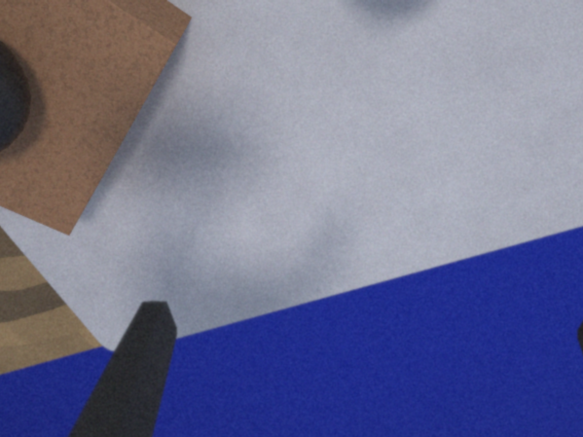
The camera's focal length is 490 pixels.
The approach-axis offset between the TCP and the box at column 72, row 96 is 0.139 meters.
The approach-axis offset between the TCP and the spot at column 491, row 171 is 0.207 meters.
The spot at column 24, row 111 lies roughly 0.174 meters from the fingertips.
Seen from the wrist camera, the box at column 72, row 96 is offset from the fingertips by 0.131 meters left.
